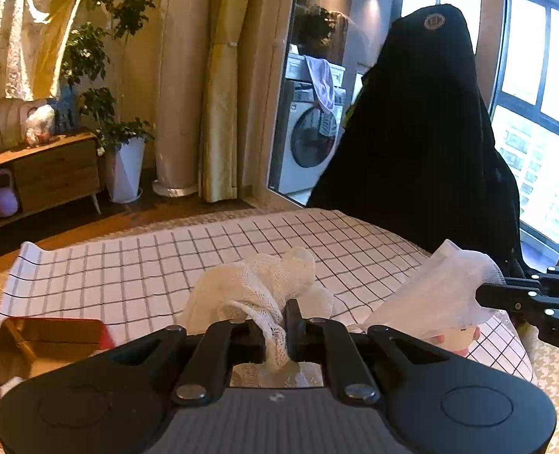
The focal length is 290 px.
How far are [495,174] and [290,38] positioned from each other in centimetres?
126.5

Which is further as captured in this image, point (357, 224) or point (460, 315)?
point (357, 224)

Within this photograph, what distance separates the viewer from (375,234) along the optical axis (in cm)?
70.1

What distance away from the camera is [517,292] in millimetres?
160

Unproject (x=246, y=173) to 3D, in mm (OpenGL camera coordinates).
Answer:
(-208, 334, -1775)

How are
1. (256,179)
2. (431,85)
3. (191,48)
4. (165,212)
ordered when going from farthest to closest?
(256,179) → (165,212) → (191,48) → (431,85)

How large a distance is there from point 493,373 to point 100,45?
180.8cm

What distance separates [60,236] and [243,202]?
45.23 inches

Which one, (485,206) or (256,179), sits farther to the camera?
(256,179)

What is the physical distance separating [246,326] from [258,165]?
1.722 m

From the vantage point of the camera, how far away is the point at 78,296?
39.0 cm

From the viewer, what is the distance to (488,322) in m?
0.448

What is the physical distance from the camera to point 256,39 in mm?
1346

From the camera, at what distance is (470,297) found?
0.621 feet

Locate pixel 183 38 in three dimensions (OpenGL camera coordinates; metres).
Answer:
(-0.527, 1.055, -1.287)

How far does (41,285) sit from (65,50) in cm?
143.6

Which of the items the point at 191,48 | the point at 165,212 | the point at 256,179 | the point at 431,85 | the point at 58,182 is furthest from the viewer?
the point at 256,179

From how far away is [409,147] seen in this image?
731mm

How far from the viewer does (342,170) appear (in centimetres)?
87.2

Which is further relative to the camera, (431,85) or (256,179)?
(256,179)

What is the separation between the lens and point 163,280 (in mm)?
463

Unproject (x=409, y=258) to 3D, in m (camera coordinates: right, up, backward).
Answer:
(0.302, -0.071, -0.618)

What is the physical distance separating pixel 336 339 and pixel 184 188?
6.002 ft
